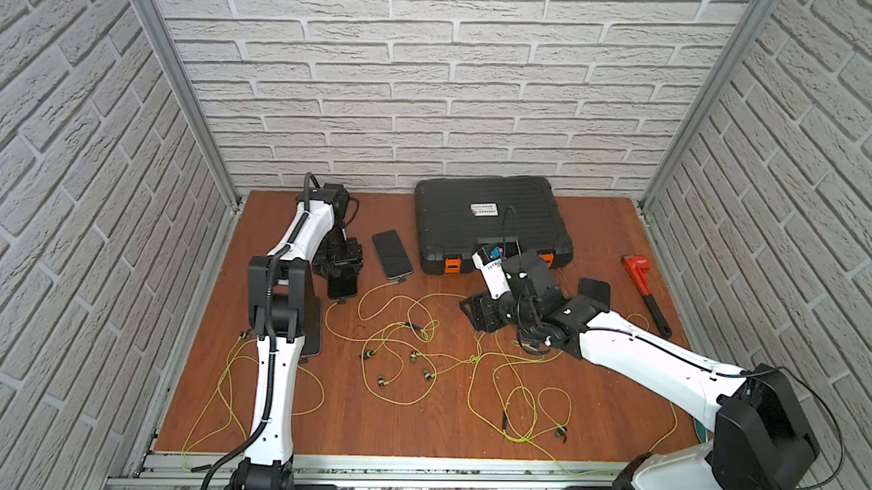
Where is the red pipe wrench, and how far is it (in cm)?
(638, 265), 107.7 cm
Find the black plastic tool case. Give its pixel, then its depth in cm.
(524, 214), 111.0 cm
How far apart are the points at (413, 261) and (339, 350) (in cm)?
28.7
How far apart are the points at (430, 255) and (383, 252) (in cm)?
14.4
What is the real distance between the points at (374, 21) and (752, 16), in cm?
74.5
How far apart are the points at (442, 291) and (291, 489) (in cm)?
52.0
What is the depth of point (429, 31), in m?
0.904
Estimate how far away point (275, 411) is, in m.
0.667
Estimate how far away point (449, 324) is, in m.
0.988
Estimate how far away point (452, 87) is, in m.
1.011
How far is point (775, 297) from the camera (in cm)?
82.4
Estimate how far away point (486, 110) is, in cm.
106.0
